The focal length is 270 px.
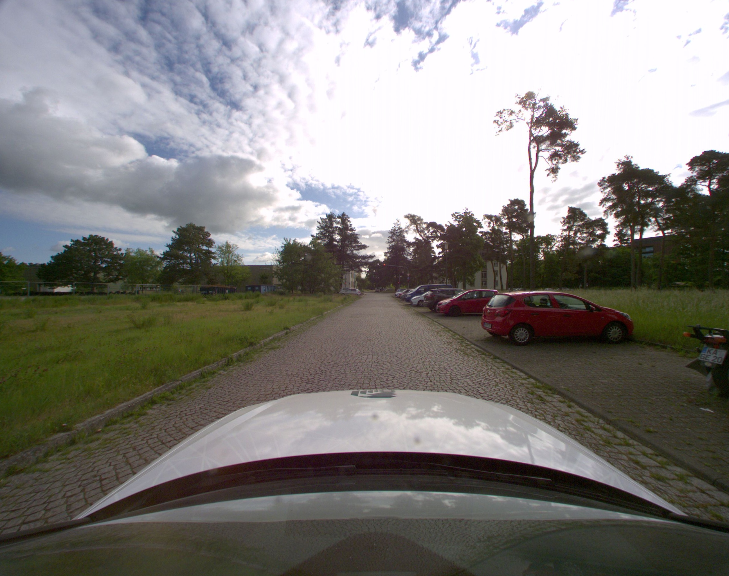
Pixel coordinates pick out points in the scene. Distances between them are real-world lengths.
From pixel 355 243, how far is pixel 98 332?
62279 millimetres

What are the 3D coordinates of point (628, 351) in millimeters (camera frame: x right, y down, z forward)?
(6325, 1566, 6673)

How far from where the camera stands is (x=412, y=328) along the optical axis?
1047cm

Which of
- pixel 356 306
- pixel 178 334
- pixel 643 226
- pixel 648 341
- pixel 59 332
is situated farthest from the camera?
pixel 643 226

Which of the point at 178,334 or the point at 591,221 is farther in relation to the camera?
the point at 591,221

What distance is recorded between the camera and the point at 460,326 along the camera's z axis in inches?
448

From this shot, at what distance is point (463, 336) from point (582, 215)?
76973 millimetres

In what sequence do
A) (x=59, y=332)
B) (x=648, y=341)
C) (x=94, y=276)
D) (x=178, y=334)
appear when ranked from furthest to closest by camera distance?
(x=94, y=276) → (x=59, y=332) → (x=178, y=334) → (x=648, y=341)

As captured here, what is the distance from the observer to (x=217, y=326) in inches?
399

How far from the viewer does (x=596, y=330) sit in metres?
7.48

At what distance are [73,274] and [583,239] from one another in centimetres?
12907

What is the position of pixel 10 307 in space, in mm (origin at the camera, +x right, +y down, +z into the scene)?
(-24848, 1458, 18885)

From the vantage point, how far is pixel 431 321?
13619 mm

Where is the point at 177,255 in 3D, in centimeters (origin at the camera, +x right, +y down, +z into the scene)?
(-4603, -735, 6528)

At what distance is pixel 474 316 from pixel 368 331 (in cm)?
885

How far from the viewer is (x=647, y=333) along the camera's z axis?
7565mm

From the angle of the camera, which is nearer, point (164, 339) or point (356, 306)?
point (164, 339)

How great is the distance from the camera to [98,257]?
243 feet

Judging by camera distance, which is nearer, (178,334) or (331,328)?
(178,334)

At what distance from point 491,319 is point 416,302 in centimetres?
1608

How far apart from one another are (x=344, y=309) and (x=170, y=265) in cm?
6892

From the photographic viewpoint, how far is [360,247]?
230 feet

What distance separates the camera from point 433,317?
49.2 ft
